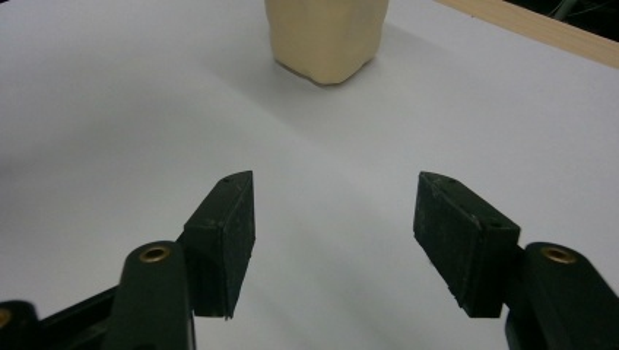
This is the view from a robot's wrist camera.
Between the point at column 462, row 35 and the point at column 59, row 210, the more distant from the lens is the point at column 462, row 35.
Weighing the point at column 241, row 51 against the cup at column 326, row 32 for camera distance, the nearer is the cup at column 326, row 32.
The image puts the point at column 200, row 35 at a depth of 13.0 inches.
